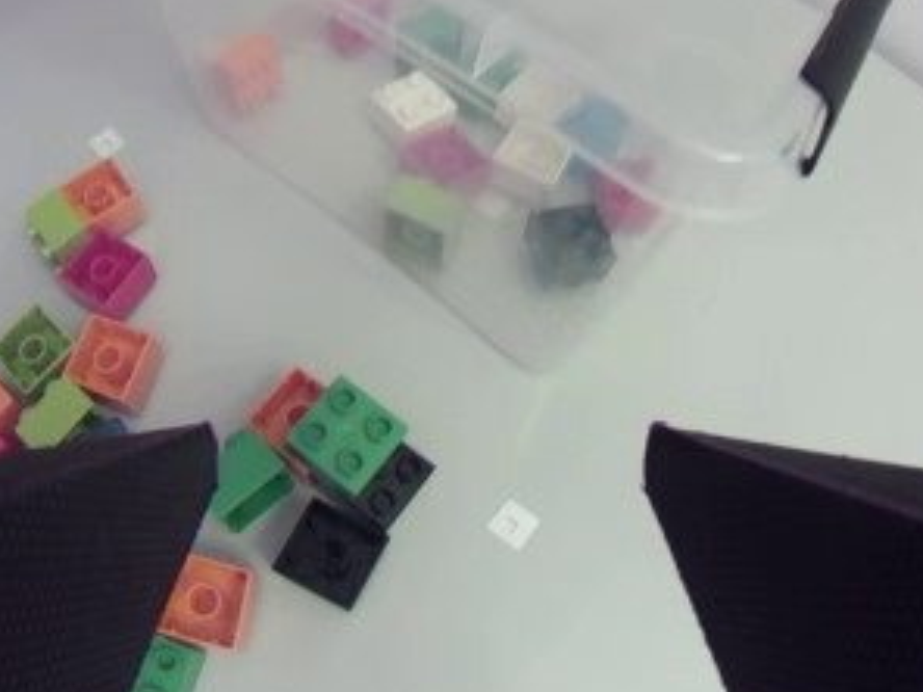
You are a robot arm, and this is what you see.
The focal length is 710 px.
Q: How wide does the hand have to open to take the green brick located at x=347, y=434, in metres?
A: Approximately 0.030 metres.
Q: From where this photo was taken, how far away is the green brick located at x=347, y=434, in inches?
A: About 9.3 inches from the camera.
